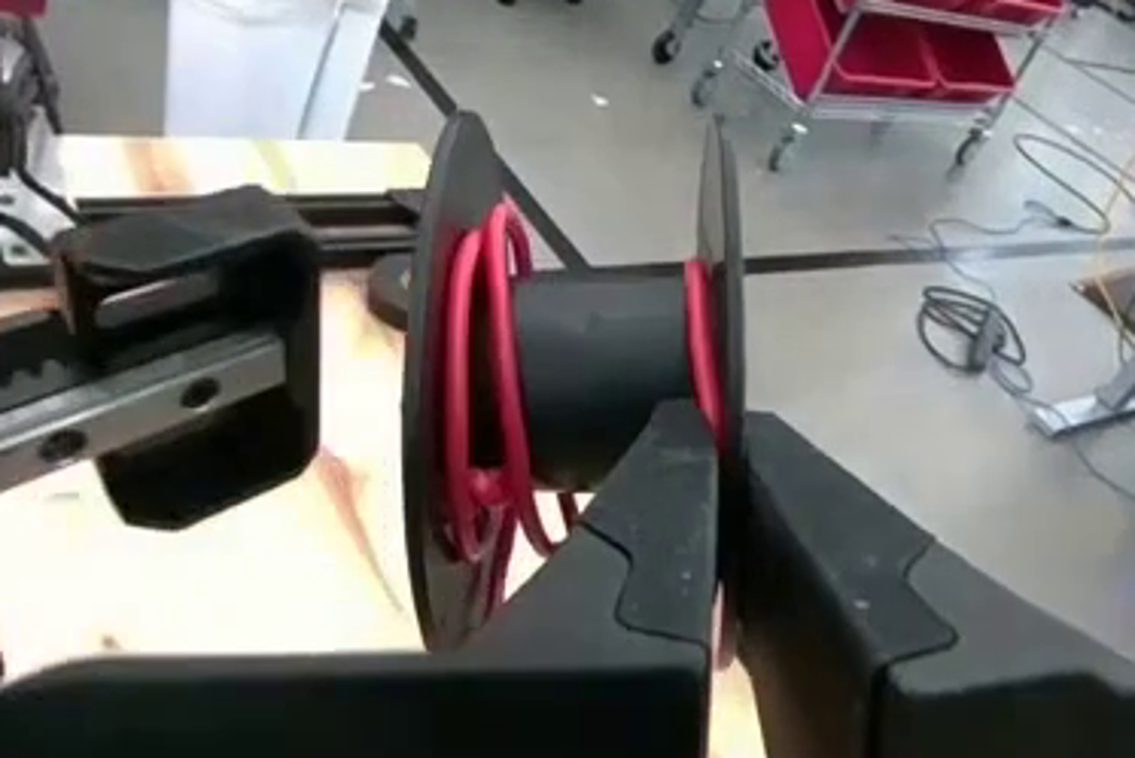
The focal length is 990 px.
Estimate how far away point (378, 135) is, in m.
2.520
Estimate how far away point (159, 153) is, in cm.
79.0
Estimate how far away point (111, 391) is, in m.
0.145
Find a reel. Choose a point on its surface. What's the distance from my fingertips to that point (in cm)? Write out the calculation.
Where the fingertips would meet: at (727, 446), depth ≈ 10.9 cm
Reel: at (549, 354), depth ≈ 11.8 cm
Ahead = object depth − fingertip depth = 11.8 − 10.9 = 0.9 cm
Right of the fingertips ≈ -2.0 cm
Down from the fingertips ≈ -0.9 cm
Distance = √(ahead² + right² + down²) = √(0.9² + (-2.0)² + (-0.9)²) = 2.4 cm
